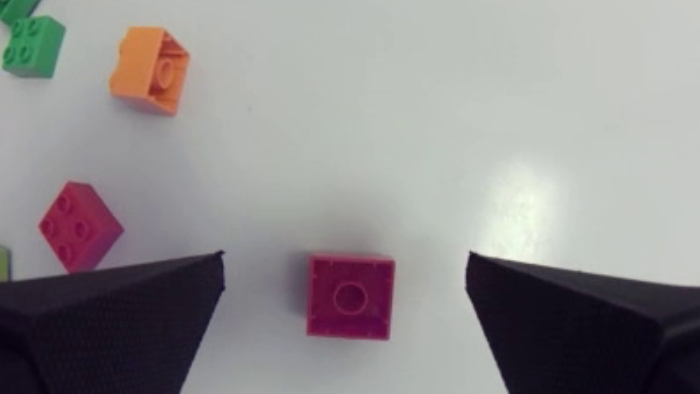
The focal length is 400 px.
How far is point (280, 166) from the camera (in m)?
0.172
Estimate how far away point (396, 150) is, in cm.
17.3
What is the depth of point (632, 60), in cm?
18.0
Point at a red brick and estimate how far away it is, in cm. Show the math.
Position in the image: (350, 296)
Opposite edges: (306, 294), (392, 299)
Span in pixels = √((392 − 306)² + (299 − 294)²) = 86 px
Real span ≈ 3.3 cm
Depth = focal length × real span / span in pixels = 400 × 3.3 / 86 = 15.3 cm
